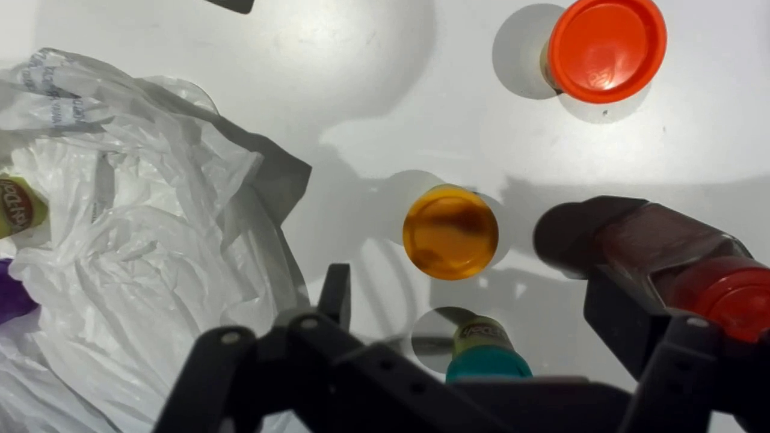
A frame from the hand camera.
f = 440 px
Input: Grasp planning: width of the small lid @ column 450, row 223 in centimeters?
Output: about 5.2 cm
Input: Give the depth of the small lid @ column 450, row 223 relative to the camera. I need it in centimeters.
Output: about 23.7 cm
